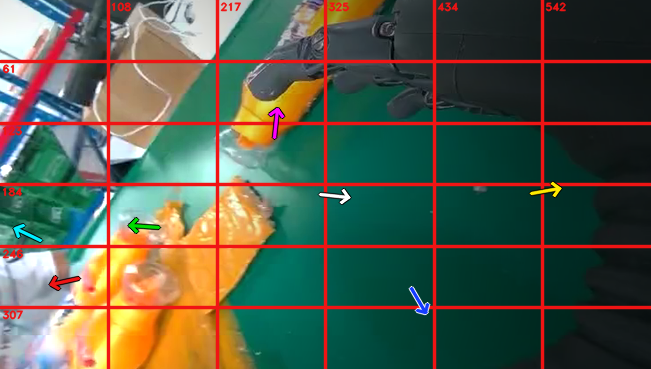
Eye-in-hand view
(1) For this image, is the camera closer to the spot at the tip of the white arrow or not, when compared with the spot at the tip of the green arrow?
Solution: yep
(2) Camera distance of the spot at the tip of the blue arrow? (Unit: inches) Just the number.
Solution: 10.7
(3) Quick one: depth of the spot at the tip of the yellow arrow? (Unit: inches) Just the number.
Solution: 9.7
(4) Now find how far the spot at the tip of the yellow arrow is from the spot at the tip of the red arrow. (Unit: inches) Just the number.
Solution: 33.0
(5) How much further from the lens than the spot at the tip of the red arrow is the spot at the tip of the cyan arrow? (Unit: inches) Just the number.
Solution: 72.6
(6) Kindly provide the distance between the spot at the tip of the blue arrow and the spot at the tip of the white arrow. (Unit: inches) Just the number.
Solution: 5.2
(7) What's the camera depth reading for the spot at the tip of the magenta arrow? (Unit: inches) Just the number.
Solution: 16.4
